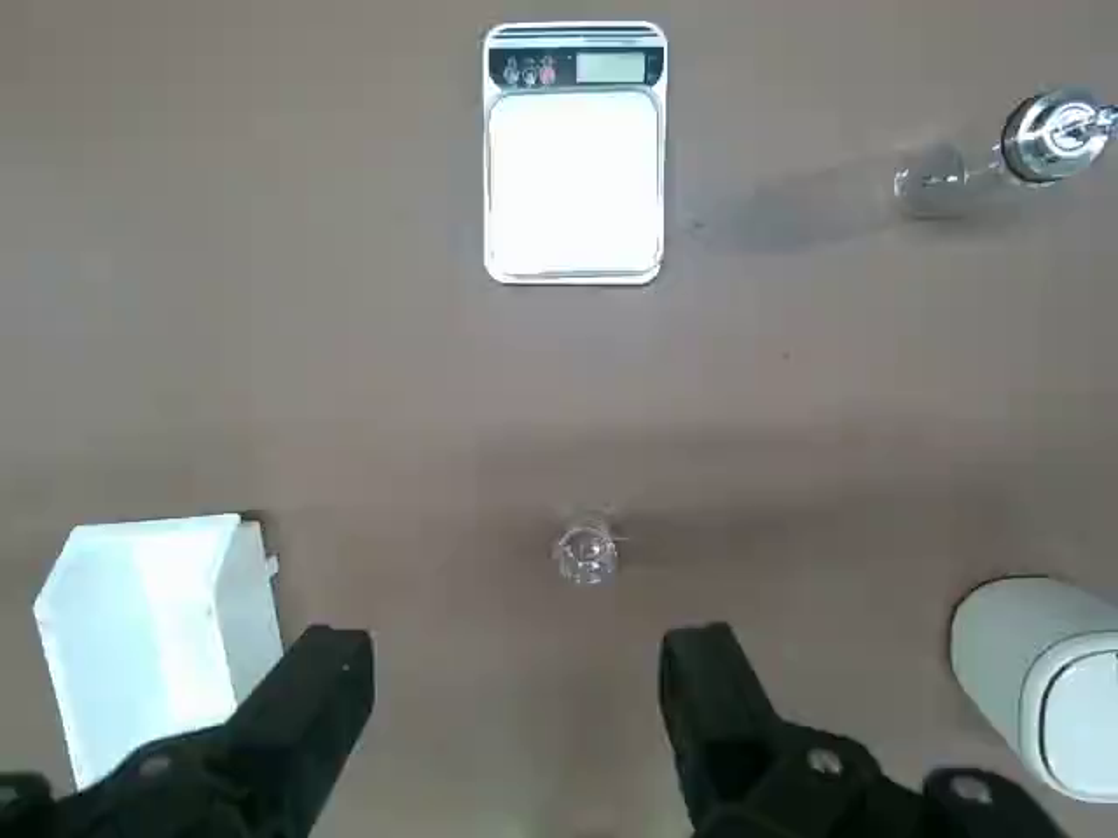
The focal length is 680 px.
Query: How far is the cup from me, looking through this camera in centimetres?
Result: 63.4
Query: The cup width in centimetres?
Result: 6.0
